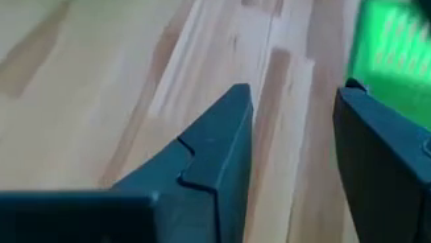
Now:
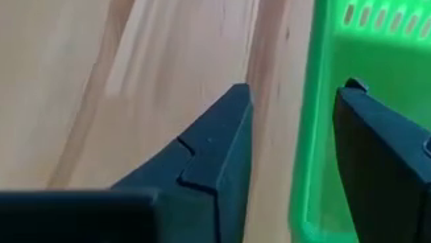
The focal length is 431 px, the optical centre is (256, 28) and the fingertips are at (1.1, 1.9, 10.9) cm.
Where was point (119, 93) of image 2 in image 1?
[157, 117]
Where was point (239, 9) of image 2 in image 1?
[253, 65]
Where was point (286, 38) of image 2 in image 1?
[289, 90]
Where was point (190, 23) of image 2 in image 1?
[215, 71]
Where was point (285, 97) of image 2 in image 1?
[287, 132]
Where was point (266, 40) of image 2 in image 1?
[274, 89]
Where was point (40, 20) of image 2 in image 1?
[100, 58]
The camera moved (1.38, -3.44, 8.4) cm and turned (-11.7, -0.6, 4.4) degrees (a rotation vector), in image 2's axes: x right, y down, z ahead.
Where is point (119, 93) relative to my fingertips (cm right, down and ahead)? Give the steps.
Match in image 1: (157, 117)
Lens distortion: small
Corrected for the turn = (157, 117) rotated by (11.7, 0.6, -4.4) degrees = (168, 35)
Parallax in y = 35 - 93 = -58 px
Pixels from centre = 35 - 28 = 7 px
Depth = (focal length * move down - pixels from centre * move ahead) / parallax = (431 * (-3.44) - 7 * 8.4) / (-58) = (-1482.64 - 58.8) / (-58) = -1541.44 / (-58) = 26.6 cm
Right of the camera = (x - centre x) * depth / focal length = (119 - 256) * 26.6 / 431 = -8.5 cm
Down from the camera = (y - centre y) * depth / focal length = (93 - 28) * 26.6 / 431 = 4.0 cm
From the fingertips = (right, down, depth) - fingertips = (-8.5, 4.0, 26.6) - (1.1, 1.9, 10.9) = (-9.6, 2.1, 15.7) cm
Is that point where the fingertips would close? no
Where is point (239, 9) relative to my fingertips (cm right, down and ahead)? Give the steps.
Match in image 1: (253, 65)
Lens distortion: small
Corrected for the turn = (253, 65) rotated by (11.7, 0.6, -4.4) degrees = (257, -23)
Parallax in y = -23 - 9 = -32 px
Pixels from centre = -23 - 28 = -51 px
Depth = (focal length * move down - pixels from centre * move ahead) / parallax = (431 * (-3.44) - (-51) * 8.4) / (-32) = (-1482.64 - (-428.4)) / (-32) = -1054.24 / (-32) = 32.9 cm
Right of the camera = (x - centre x) * depth / focal length = (239 - 256) * 32.9 / 431 = -1.3 cm
Down from the camera = (y - centre y) * depth / focal length = (9 - 28) * 32.9 / 431 = -1.5 cm
From the fingertips = (right, down, depth) - fingertips = (-1.3, -1.5, 32.9) - (1.1, 1.9, 10.9) = (-2.4, -3.4, 22.0) cm
Is that point where the fingertips would close? no
